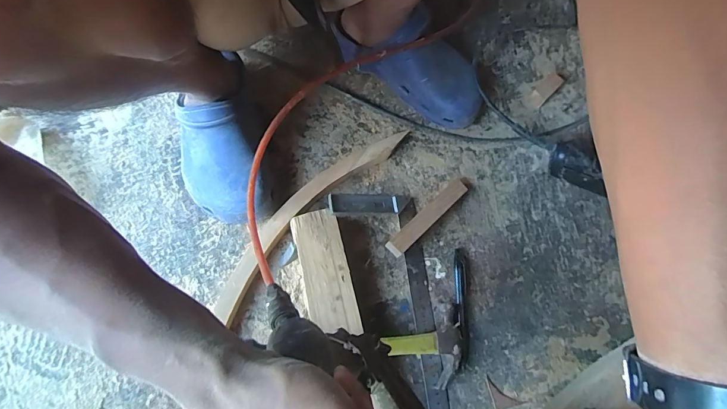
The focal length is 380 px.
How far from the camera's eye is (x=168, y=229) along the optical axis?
50.3 cm

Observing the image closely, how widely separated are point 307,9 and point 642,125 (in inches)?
14.69

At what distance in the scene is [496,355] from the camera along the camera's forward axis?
470mm

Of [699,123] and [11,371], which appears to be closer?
[699,123]

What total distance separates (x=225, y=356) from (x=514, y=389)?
1.273ft

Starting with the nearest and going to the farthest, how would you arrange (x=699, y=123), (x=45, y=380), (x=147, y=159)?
(x=699, y=123) < (x=45, y=380) < (x=147, y=159)

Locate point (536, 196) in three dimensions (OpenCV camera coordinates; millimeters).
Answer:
(243, -12, 541)

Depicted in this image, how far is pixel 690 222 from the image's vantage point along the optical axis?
0.442 ft

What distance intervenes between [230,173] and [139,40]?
26.6 centimetres

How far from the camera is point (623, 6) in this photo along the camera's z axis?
0.479 feet

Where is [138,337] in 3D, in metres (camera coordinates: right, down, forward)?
(-0.117, 0.069, 0.198)

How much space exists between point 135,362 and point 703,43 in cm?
27.6

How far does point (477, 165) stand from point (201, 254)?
399mm

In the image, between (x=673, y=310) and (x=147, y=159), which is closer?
(x=673, y=310)

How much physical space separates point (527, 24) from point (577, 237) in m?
0.37

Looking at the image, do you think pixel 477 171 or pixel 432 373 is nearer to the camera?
pixel 432 373

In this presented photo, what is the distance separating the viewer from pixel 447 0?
2.142 ft

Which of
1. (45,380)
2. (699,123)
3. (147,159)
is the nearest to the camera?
(699,123)

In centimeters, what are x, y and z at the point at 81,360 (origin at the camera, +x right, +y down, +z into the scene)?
(-33.1, 18.3, 44.7)

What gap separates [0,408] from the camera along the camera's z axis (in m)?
0.42

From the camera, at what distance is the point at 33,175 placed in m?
0.24

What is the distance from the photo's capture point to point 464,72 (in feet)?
1.76

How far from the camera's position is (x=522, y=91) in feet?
1.96
